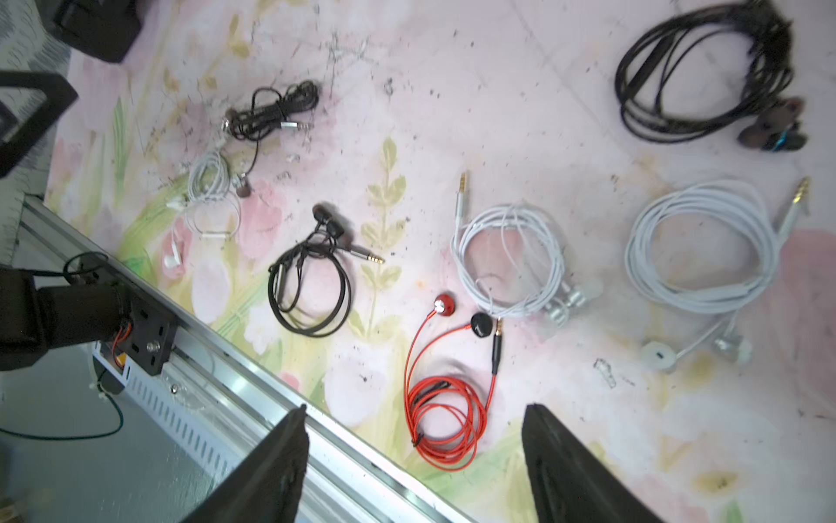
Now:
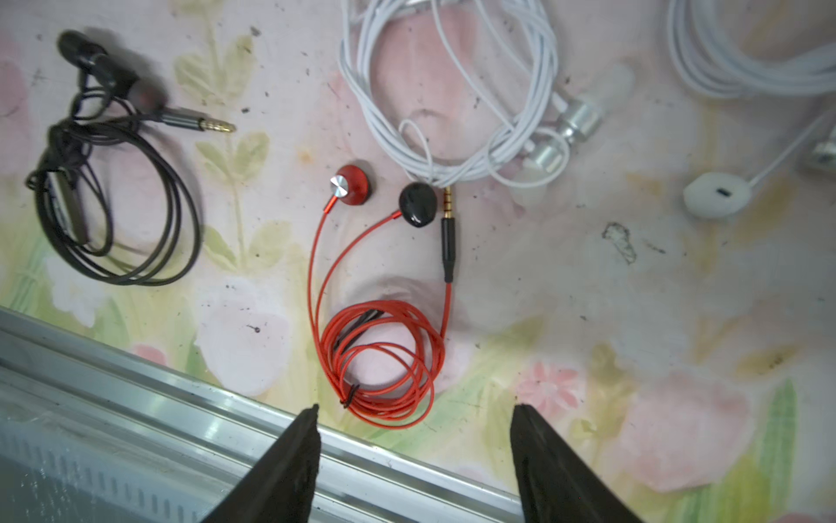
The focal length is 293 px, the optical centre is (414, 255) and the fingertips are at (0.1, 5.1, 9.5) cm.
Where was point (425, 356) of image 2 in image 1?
[473, 422]
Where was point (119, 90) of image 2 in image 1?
[335, 236]
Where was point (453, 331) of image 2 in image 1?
[493, 408]
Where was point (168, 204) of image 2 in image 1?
[340, 294]
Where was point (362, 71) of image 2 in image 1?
[461, 251]
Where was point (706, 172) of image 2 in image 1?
[654, 340]
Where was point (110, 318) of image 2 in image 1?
[275, 351]
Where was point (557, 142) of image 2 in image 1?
[563, 308]
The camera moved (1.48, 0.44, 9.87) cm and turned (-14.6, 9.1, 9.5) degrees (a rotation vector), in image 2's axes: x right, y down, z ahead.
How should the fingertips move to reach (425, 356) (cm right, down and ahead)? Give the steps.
Match in image 1: (473, 422)
Lens distortion: small, but non-square pixels can throw off triangulation
Depth ≈ 14.3 cm
Right of the camera ≈ 0.5 cm
Down from the camera ≈ 4.6 cm
Offset = (right, down, depth) - fingertips = (0.5, 4.6, 14.3) - (0.1, 5.1, 9.5) = (0.4, -0.5, 4.8) cm
Between the fingers? no
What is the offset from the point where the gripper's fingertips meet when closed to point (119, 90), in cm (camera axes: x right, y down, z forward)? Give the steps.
Match in image 1: (335, 236)
Lens distortion: small
Without the rotation = (335, 236) rotated by (14.6, -9.1, -9.5) degrees = (268, 174)
Parallax in x = 268 - 119 = 149 px
Pixels from centre = 268 - 414 = -146 px
Depth = (focal length * move right - pixels from centre * move ahead) / parallax = (293 * 1.48 - (-146) * 9.87) / 149 = (433.64 - (-1441.02)) / 149 = 1874.66 / 149 = 12.6 cm
Right of the camera ≈ -12.7 cm
Down from the camera ≈ -6.6 cm
Offset = (right, down, depth) - fingertips = (-12.7, -6.6, 12.6) - (0.1, 5.1, 9.5) = (-12.8, -11.7, 3.1) cm
Between the fingers? no
